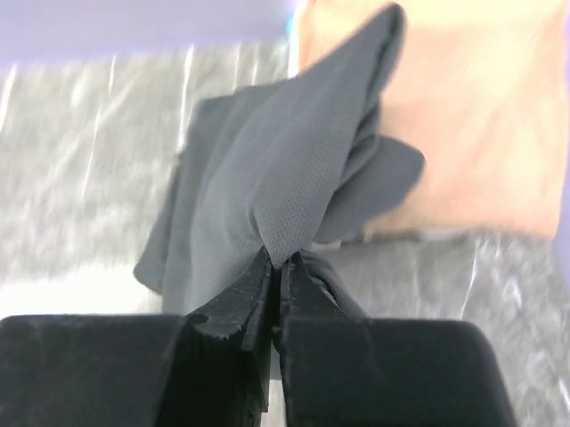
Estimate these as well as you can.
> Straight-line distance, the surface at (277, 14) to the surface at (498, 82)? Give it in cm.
19.8
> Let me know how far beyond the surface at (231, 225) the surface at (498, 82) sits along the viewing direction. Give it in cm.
13.3
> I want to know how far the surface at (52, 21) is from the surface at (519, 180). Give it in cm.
38.6
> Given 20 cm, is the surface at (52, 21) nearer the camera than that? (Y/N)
N
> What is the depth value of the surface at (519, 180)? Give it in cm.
27.8
